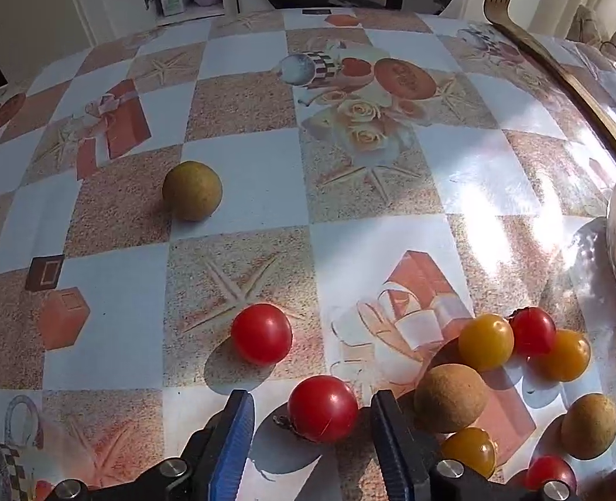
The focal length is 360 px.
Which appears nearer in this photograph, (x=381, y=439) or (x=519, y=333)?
(x=381, y=439)

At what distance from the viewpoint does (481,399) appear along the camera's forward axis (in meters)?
0.102

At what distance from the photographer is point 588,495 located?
0.303 feet

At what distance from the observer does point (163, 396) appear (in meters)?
0.122

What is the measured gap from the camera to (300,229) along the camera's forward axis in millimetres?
158

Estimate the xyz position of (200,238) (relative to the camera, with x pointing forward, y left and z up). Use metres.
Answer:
(0.157, 0.048, 0.006)

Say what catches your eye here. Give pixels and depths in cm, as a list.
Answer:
- longan (451,397): 10.1 cm
- red cherry tomato (322,409): 10.3 cm

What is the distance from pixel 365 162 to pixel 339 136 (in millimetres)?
23

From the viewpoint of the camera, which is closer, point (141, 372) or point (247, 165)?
point (141, 372)

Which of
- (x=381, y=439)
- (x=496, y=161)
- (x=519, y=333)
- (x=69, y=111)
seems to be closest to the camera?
(x=381, y=439)

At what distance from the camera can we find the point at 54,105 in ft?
0.762

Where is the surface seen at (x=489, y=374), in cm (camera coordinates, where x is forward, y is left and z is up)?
(12.4, -7.2, -4.7)

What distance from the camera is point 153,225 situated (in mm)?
162

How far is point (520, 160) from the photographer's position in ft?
0.603

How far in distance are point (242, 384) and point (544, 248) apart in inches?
6.08

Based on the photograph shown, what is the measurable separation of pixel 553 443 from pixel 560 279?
0.257ft

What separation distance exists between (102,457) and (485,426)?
15.1 centimetres

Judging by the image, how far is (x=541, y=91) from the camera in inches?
9.07
